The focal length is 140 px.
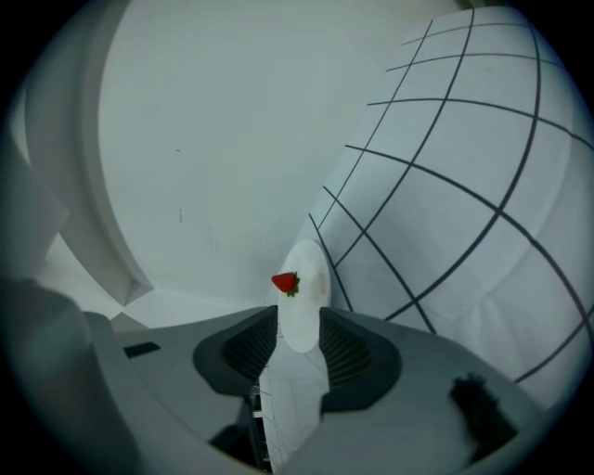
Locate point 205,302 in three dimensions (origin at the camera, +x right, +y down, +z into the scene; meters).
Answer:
(-0.450, 0.337, 0.575)

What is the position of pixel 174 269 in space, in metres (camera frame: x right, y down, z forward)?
(-0.456, 0.131, 0.411)

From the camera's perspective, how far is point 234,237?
1.275ft

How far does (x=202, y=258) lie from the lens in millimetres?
411

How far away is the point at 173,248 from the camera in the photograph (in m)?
0.363

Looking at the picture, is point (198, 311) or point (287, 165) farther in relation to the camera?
point (198, 311)

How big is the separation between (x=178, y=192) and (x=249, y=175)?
0.616ft

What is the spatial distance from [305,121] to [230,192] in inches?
9.26

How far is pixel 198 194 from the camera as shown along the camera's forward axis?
0.297m

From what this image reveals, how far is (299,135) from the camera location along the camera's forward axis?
270 mm

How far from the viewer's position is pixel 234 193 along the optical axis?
317 millimetres

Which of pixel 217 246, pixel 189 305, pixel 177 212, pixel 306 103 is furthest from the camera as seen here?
pixel 189 305

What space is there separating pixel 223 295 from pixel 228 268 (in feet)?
0.642

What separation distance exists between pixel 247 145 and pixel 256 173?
6.7 centimetres

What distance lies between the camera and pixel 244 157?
0.275 meters

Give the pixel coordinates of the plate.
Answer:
(301, 311)

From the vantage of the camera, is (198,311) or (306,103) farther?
(198,311)

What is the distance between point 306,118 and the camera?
9.78 inches
